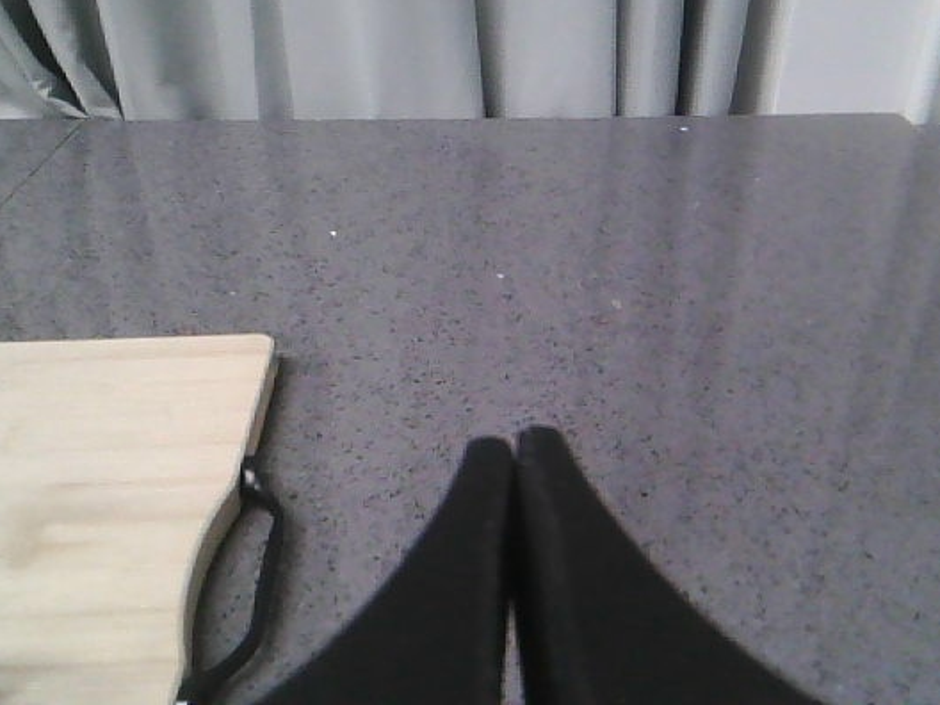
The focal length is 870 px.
Q1. Should the hand be moved left or right to match up with the wooden board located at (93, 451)?
A1. Confirmed: left.

Q2. Forward distance along the gripper's axis, fingertips to the wooden board?
A2. I'd say 21.2 cm.

